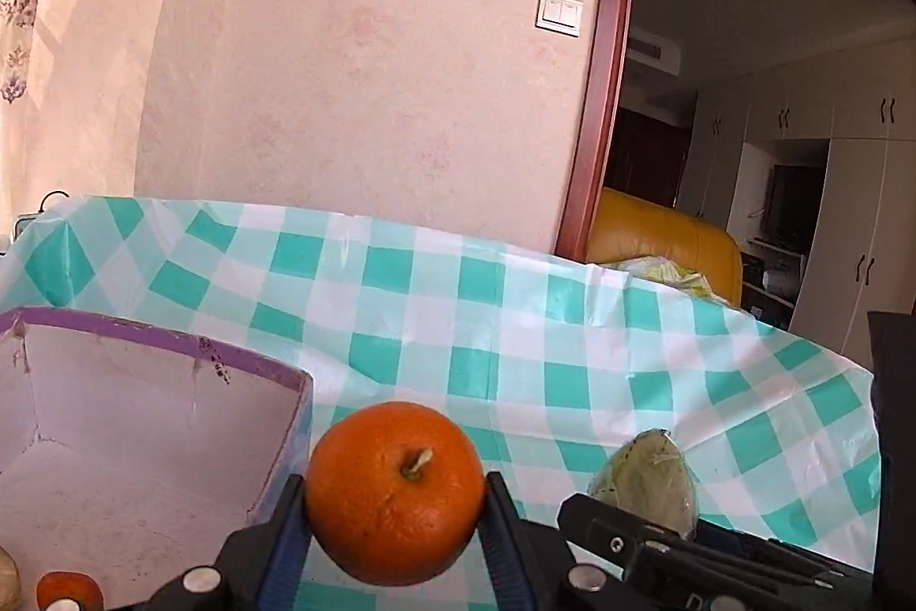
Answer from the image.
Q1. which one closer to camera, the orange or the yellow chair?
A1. the orange

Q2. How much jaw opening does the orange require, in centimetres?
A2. ~3.9 centimeters

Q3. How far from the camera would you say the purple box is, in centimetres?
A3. ~29.1 centimeters

